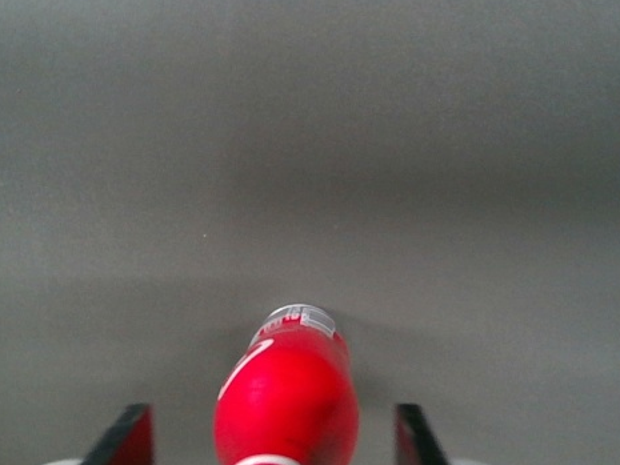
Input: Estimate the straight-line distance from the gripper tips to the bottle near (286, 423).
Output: About 0.4 inches straight-line.
